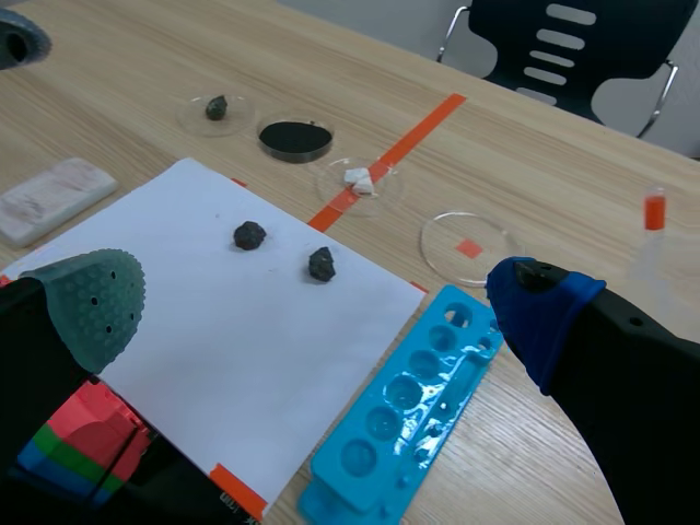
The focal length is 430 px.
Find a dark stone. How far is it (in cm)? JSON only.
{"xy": [322, 270], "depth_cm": 36.8}
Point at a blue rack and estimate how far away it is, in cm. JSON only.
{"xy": [370, 467], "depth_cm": 21.9}
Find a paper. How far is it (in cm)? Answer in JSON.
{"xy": [248, 354], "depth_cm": 32.9}
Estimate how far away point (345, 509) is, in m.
0.257
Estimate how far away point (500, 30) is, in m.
1.049
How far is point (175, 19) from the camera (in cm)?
67.5
